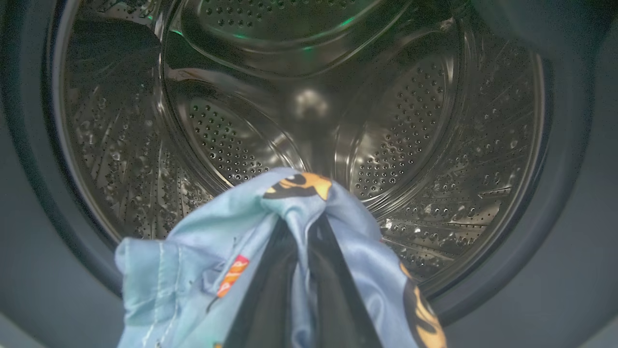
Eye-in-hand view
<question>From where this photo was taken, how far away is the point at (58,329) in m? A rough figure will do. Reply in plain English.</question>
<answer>The point at (58,329) sits about 0.14 m away.</answer>
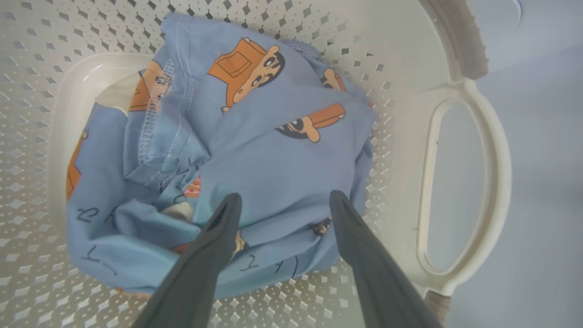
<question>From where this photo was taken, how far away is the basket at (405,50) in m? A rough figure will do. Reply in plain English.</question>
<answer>The basket at (405,50) sits about 0.11 m away.</answer>
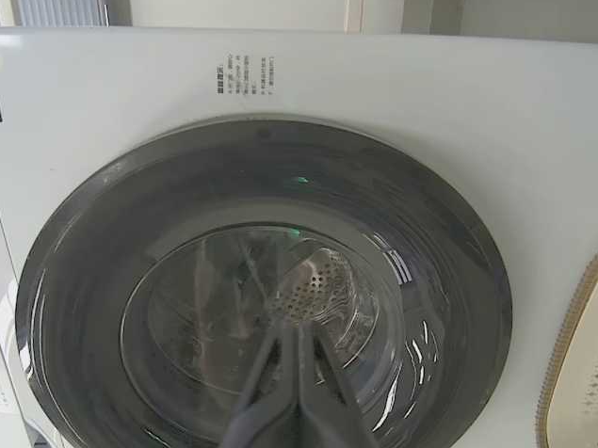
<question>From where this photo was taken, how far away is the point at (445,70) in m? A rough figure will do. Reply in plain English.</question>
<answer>The point at (445,70) sits about 0.37 m away.</answer>
